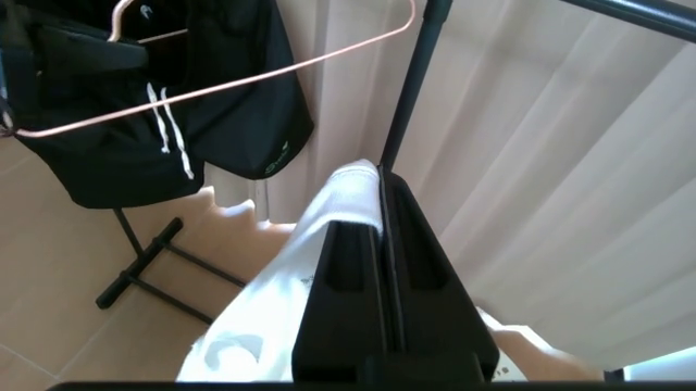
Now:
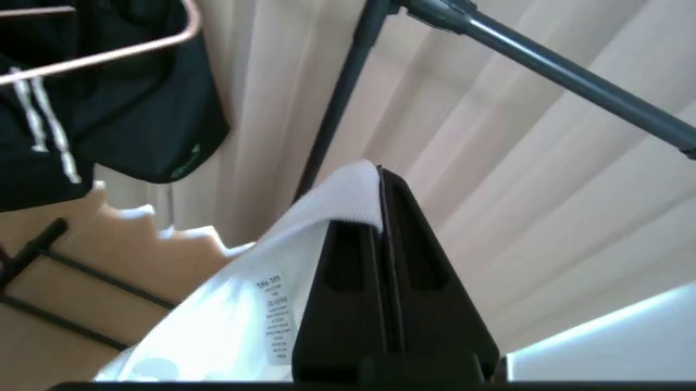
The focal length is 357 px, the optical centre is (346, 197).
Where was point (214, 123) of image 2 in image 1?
[300, 121]
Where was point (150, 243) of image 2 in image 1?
[250, 236]
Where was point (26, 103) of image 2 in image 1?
[156, 111]
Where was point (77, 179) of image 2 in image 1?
[191, 175]
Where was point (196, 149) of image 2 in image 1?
[285, 146]
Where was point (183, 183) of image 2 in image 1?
[276, 179]
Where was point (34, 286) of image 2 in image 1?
[159, 274]
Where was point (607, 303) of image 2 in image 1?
out of view
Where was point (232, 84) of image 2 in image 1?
[315, 85]
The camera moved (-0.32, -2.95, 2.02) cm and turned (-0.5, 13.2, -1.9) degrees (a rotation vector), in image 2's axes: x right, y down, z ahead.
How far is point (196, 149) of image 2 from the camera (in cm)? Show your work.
In image 1: (285, 146)
Lens distortion: small
Corrected for the turn = (285, 146) rotated by (0.5, -13.2, 1.9) degrees = (197, 136)
Disparity in y = 136 - 149 = -13 px
Pixels from centre = 136 - 197 = -61 px
Depth = (focal length * move down - pixels from centre * move ahead) / disparity = (357 * (-2.95) - (-61) * 2.02) / (-13) = (-1053.15 - (-123.22)) / (-13) = -929.93 / (-13) = 71.5 cm
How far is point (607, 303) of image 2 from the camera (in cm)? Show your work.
In image 1: out of view, so can't triangulate
Depth ≈ 101.2 cm
